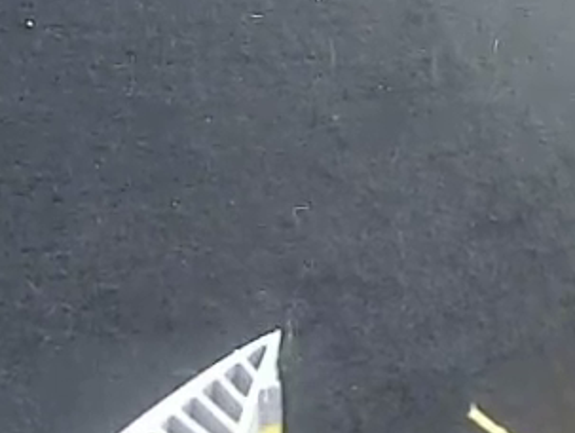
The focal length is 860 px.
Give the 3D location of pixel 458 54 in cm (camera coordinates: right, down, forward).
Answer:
(6.2, -6.0, 31.2)

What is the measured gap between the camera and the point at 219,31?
0.28m

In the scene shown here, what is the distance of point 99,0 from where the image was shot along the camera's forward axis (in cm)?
27.8

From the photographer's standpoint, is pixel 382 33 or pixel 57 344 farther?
pixel 382 33

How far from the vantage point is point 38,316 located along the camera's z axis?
22.2 cm

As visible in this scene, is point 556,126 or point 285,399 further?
point 556,126

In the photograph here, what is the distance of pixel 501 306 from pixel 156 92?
0.406 feet

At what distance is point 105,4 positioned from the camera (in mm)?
278

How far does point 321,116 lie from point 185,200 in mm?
56

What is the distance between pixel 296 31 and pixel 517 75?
0.280 ft

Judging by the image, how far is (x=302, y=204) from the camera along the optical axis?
0.851ft

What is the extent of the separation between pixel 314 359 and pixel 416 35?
0.445 feet

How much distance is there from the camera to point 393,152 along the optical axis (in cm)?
27.9

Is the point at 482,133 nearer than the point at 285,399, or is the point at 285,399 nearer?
the point at 285,399

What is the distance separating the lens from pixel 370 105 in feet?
0.94

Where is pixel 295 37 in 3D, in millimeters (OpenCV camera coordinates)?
(3, -61, 293)

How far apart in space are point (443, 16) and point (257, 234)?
126mm

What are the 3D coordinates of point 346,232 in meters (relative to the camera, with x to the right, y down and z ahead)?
(0.018, 0.005, 0.258)

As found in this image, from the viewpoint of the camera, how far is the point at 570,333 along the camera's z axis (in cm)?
26.2

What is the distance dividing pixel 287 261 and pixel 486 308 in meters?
0.06

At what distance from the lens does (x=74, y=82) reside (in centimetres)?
26.0
